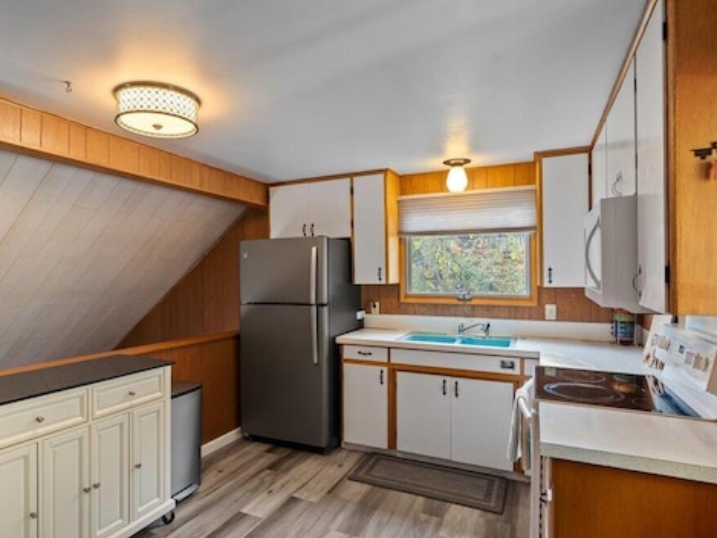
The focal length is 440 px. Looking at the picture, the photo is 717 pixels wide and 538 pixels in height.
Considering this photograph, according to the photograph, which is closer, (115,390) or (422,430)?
(115,390)

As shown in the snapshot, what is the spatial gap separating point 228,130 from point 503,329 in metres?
2.52

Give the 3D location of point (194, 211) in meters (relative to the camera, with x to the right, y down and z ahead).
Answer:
(-1.43, -0.50, 3.68)

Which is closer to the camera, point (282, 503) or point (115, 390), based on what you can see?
point (115, 390)

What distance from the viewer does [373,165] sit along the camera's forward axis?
3521 millimetres

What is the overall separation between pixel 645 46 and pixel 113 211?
121 inches

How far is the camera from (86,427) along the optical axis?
6.30 feet

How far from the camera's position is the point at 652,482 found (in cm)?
134

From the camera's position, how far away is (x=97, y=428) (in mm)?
1966

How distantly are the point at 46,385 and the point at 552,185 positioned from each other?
3.30 m

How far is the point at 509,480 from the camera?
3017 millimetres

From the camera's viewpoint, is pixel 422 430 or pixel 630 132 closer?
pixel 630 132

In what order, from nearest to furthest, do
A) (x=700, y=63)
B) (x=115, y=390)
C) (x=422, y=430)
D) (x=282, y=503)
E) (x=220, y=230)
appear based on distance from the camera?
(x=700, y=63) < (x=115, y=390) < (x=282, y=503) < (x=422, y=430) < (x=220, y=230)

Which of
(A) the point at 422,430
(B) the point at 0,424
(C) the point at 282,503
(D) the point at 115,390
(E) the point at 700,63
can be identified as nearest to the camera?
(E) the point at 700,63

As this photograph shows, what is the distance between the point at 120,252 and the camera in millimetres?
3402

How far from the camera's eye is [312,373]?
333cm

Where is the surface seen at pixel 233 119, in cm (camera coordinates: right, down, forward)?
(-69, -81, 234)

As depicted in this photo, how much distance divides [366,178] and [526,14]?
87.1 inches

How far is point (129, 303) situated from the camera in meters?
4.13

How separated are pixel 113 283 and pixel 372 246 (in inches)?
90.3

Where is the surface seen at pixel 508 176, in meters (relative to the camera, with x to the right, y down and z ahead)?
(1.15, -0.72, 3.59)

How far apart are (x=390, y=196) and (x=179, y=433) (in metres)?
2.39

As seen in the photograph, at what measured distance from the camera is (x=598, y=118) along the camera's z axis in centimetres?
257
